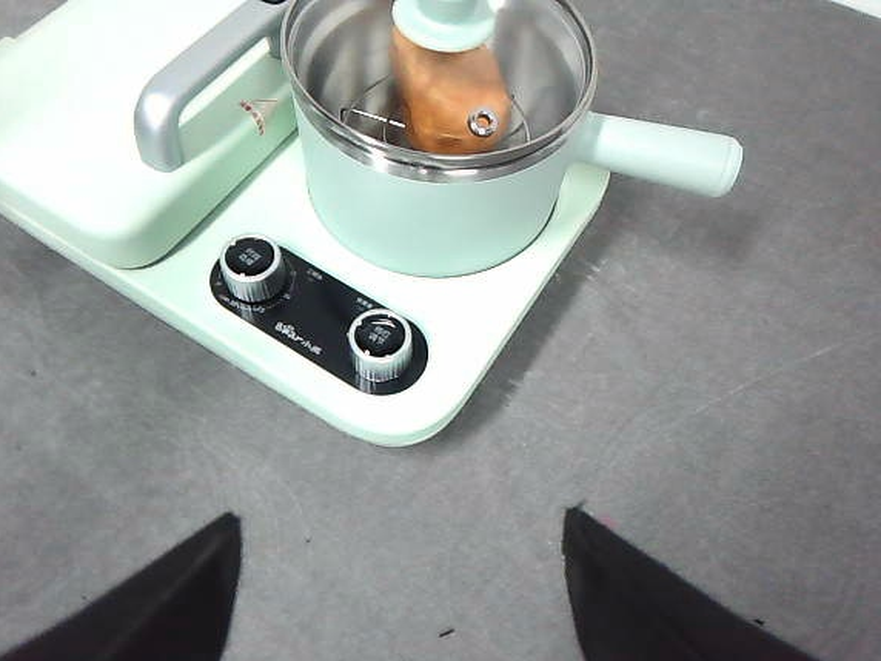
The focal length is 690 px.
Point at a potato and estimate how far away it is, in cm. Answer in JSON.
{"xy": [448, 93], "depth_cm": 34.9}
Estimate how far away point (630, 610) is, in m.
0.092
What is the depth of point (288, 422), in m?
0.411
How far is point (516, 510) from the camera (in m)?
0.391
